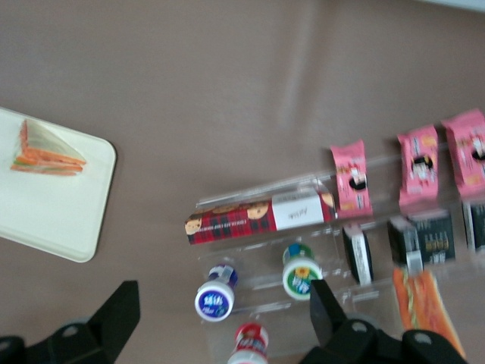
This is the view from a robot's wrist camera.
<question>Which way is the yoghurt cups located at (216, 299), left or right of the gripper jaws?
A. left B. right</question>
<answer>A. left</answer>
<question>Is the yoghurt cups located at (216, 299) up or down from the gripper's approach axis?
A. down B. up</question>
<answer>A. down</answer>
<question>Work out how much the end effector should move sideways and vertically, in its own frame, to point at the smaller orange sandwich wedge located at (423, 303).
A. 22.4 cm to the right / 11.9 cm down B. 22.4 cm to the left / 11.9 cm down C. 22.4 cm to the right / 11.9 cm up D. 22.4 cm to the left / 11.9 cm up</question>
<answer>A. 22.4 cm to the right / 11.9 cm down</answer>
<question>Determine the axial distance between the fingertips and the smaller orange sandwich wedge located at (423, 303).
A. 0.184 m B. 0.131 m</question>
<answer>A. 0.184 m</answer>
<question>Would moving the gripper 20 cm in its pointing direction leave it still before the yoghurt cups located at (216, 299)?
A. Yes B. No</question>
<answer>A. Yes</answer>
